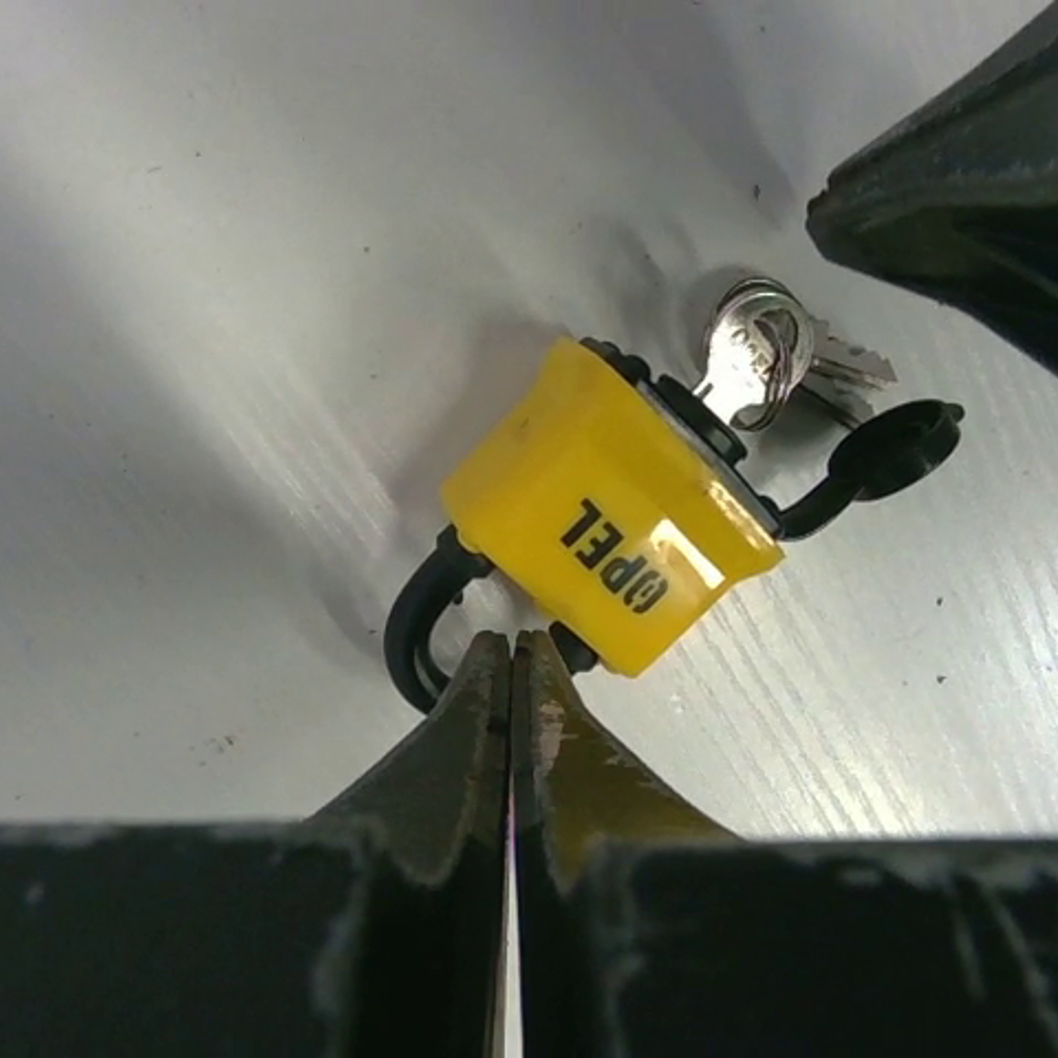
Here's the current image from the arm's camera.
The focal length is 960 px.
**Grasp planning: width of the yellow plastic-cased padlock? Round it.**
around 4cm

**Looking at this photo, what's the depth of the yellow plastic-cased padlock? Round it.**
around 14cm

